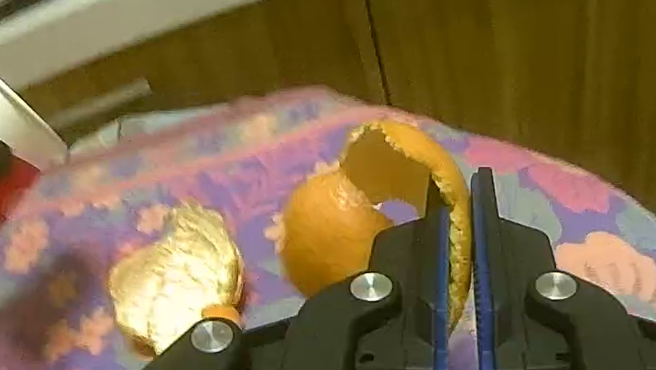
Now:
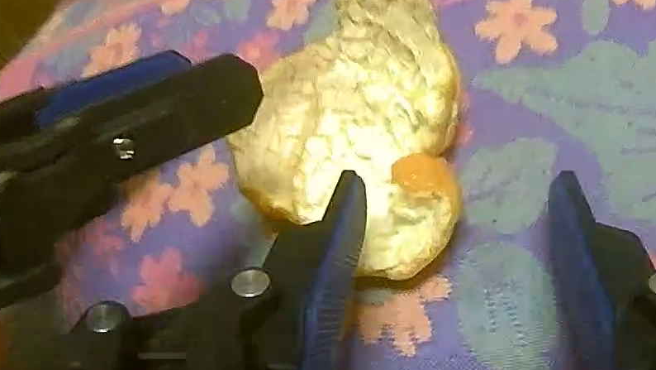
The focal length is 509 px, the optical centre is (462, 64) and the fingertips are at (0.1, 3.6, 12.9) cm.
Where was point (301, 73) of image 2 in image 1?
[152, 258]
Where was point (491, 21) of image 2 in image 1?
[274, 227]
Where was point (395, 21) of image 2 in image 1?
[204, 227]
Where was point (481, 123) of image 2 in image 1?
[263, 290]
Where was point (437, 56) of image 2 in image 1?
[227, 248]
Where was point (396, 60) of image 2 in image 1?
[206, 251]
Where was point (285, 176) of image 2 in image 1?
[144, 319]
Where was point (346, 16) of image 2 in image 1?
[177, 224]
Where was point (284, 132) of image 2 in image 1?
[144, 294]
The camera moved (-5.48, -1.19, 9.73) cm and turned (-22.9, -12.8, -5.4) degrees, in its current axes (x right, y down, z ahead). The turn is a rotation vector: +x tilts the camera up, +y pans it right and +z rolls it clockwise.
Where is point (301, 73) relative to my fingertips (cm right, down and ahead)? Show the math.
Same point in image 1: (152, 258)
Lens distortion: too large to triangulate
Depth by eye: about 14.9 cm
Right of the camera: about -4.9 cm
Down from the camera: about 0.3 cm
Offset = (right, down, depth) - fingertips = (-4.9, 0.3, 14.9) - (0.1, 3.6, 12.9) = (-5.0, -3.3, 2.0) cm
Is that point where the fingertips would close? no
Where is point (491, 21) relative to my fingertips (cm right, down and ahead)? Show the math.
Same point in image 1: (274, 227)
Lens distortion: too large to triangulate
Depth by eye: about 18.7 cm
Right of the camera = (x - centre x) * depth / focal length = (491 - 462) * 18.7 / 509 = 1.1 cm
Down from the camera = (y - centre y) * depth / focal length = (21 - 64) * 18.7 / 509 = -1.6 cm
Offset = (right, down, depth) - fingertips = (1.1, -1.6, 18.7) - (0.1, 3.6, 12.9) = (1.0, -5.2, 5.8) cm
Is that point where the fingertips would close? no
